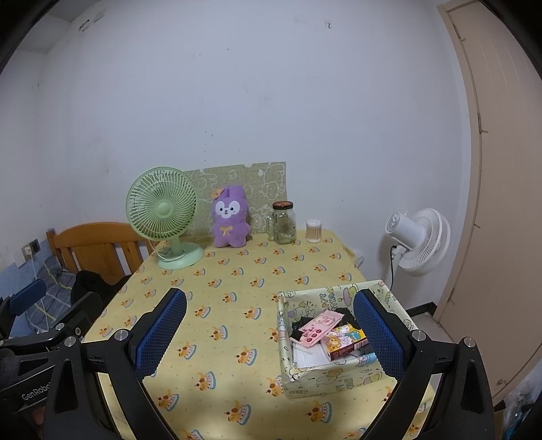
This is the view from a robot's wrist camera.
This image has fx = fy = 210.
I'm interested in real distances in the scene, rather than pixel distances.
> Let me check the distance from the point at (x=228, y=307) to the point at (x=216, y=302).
1.4 inches
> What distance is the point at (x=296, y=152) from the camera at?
28.8 inches
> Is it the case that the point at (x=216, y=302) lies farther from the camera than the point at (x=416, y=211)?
No
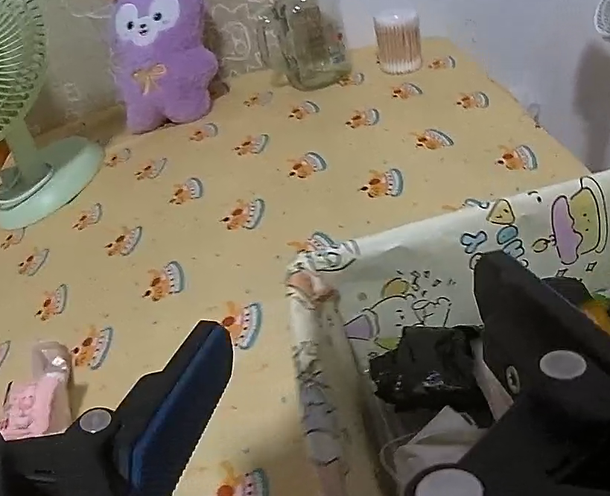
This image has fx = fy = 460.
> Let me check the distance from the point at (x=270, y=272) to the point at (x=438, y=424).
7.3 inches
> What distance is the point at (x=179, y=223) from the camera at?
15.4 inches
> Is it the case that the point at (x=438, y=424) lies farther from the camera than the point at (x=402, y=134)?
No
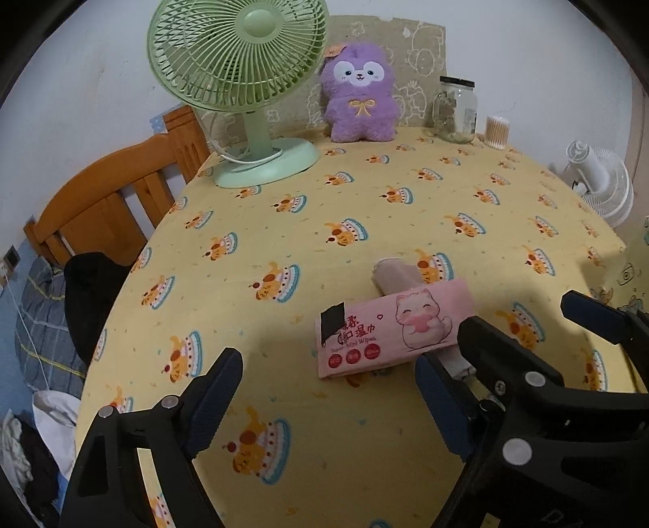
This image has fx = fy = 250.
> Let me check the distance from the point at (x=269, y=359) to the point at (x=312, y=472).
2.8 inches
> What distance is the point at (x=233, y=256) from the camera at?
8.2 inches
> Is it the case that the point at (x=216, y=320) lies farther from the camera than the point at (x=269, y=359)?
Yes
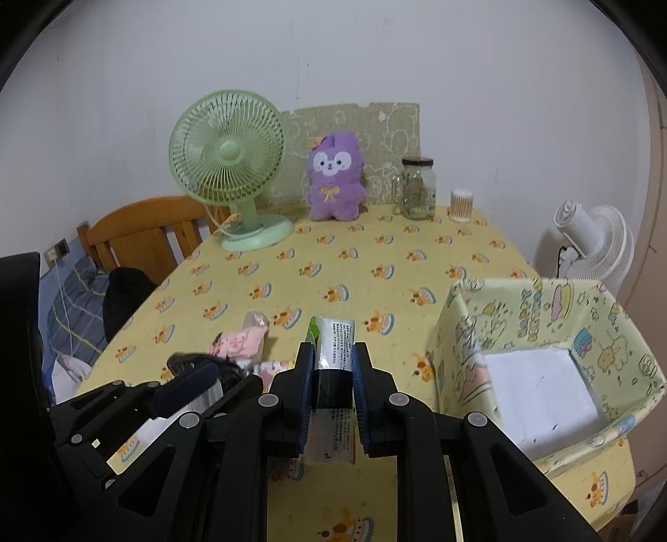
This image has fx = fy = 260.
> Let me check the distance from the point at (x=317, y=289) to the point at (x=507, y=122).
25.9 inches
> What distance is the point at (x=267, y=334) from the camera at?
11.8 inches
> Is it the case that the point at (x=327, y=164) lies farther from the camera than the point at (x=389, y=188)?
No
